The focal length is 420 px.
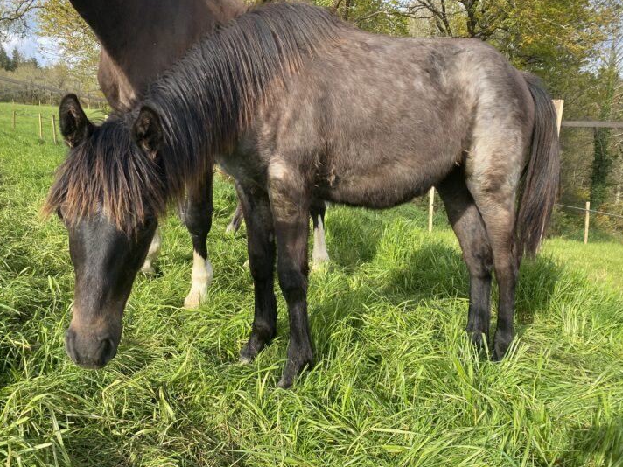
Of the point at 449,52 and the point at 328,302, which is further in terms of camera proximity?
the point at 328,302

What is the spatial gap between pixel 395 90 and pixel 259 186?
105 cm

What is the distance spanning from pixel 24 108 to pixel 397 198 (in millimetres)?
39041

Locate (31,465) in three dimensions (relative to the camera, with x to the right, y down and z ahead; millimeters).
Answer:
(-1055, 877, 1584)

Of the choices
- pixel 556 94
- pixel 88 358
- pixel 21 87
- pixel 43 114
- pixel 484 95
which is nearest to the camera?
pixel 88 358

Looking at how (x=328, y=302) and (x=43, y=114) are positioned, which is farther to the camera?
(x=43, y=114)

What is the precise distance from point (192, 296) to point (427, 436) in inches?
88.7

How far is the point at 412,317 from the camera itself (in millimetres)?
3190

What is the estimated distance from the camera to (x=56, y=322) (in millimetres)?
2725

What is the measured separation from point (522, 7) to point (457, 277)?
1360 cm

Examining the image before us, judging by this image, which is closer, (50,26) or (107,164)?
(107,164)

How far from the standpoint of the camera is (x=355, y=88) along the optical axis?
255 cm

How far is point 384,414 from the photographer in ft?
7.15

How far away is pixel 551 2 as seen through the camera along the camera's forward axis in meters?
14.1

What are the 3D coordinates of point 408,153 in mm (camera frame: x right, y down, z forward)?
(615, -510, 2647)

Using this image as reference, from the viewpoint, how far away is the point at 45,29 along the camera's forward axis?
1508cm

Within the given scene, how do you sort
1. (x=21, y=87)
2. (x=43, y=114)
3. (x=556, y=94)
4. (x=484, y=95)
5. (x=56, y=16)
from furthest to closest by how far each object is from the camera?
1. (x=21, y=87)
2. (x=43, y=114)
3. (x=556, y=94)
4. (x=56, y=16)
5. (x=484, y=95)

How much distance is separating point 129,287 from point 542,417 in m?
1.96

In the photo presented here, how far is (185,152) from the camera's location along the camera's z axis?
2010 millimetres

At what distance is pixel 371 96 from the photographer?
8.43ft

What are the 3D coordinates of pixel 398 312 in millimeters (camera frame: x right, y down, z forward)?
(661, 601, 3172)

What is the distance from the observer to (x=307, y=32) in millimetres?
2573

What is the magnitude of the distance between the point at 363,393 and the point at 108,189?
1.65m
